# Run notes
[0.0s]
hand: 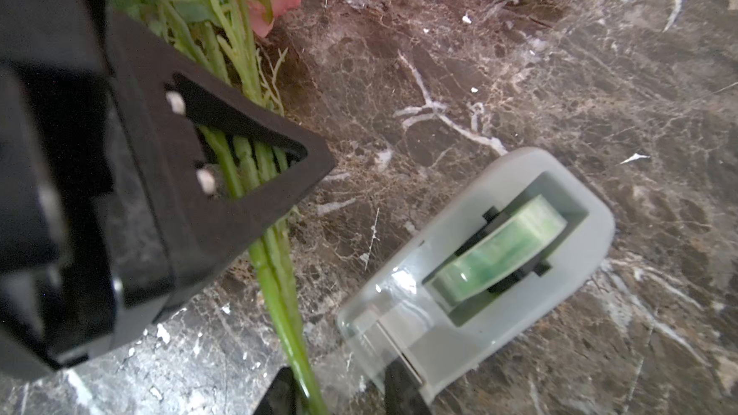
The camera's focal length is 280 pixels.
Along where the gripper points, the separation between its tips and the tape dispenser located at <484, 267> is 2.0 centimeters.
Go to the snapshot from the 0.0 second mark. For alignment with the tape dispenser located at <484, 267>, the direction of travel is right.
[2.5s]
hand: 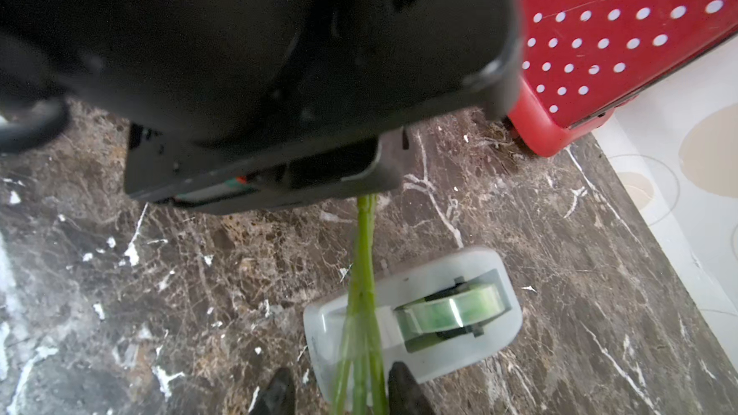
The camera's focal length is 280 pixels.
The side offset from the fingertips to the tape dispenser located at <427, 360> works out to 4.4 centimeters to the right.
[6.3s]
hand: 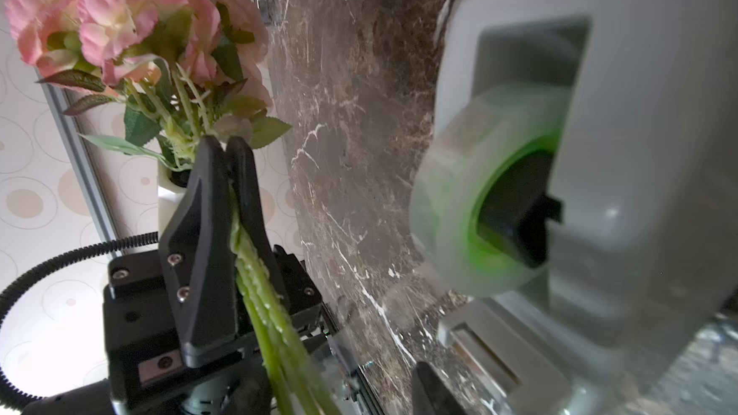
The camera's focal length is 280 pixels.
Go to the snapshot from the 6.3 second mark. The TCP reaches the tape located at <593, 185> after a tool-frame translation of 4.3 centimeters to the right, 7.1 centimeters up and 1.7 centimeters back.
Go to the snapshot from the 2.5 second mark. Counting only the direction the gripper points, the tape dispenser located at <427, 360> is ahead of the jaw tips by 3.8 centimeters.
